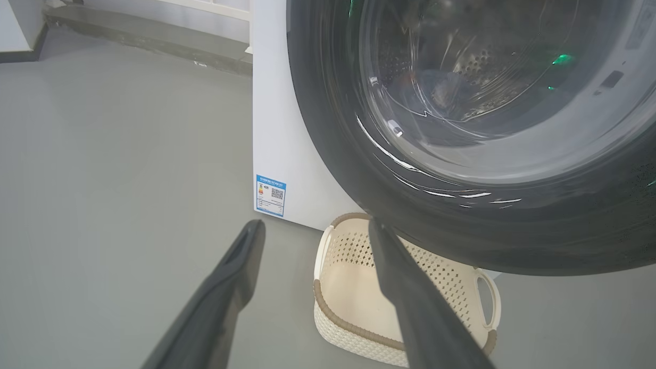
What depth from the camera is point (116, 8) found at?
98.0cm

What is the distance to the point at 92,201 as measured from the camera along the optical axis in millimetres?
518

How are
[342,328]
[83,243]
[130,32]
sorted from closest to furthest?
1. [342,328]
2. [83,243]
3. [130,32]

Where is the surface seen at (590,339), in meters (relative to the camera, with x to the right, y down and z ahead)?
(0.565, 0.334, 0.535)

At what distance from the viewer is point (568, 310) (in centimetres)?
58.3

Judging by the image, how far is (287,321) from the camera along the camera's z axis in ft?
1.433

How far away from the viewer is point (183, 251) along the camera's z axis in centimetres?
48.6

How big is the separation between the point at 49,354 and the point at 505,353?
2.386ft

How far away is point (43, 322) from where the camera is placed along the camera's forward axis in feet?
1.137

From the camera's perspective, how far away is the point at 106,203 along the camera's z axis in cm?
52.2

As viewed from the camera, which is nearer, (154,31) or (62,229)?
(62,229)

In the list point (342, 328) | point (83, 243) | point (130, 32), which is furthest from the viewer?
point (130, 32)

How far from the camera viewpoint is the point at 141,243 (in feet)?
1.577

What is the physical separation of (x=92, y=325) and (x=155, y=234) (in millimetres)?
175

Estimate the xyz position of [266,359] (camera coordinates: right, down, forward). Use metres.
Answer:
(-0.091, 0.263, 0.388)

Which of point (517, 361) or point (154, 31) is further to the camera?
point (154, 31)

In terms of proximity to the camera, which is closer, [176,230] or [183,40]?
[176,230]

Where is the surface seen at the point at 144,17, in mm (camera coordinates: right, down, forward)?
(-744, -677, 992)

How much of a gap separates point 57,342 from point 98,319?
0.172 ft

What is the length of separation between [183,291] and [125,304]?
85mm

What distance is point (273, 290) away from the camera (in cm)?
47.3

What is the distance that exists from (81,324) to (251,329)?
0.247 meters

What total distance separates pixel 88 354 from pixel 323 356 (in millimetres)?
332
